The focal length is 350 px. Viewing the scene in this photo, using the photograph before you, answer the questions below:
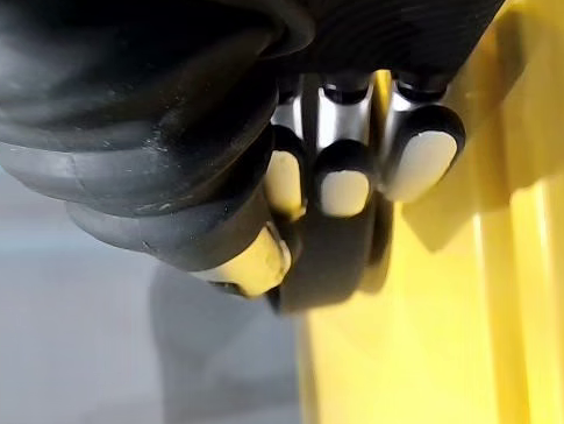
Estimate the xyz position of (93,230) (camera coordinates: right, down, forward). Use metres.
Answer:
(-0.037, 0.004, 0.070)

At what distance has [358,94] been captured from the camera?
0.10 m

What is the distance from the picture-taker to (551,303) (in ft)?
0.31

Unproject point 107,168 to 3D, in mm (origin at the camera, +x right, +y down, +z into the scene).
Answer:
(-28, -7, 57)

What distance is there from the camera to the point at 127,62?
0.05 meters

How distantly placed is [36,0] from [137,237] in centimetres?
3.9

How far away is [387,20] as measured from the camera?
72 mm

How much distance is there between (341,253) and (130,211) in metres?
0.11

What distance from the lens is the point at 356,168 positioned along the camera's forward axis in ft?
0.34

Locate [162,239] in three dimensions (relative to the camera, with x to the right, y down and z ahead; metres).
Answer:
(-0.022, 0.005, 0.067)

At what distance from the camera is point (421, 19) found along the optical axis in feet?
0.24

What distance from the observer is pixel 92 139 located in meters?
0.05

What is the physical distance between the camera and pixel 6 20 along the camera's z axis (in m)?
0.04

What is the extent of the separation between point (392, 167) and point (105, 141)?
78 millimetres

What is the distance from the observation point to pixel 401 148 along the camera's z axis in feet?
0.32

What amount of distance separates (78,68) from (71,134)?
0.038 feet
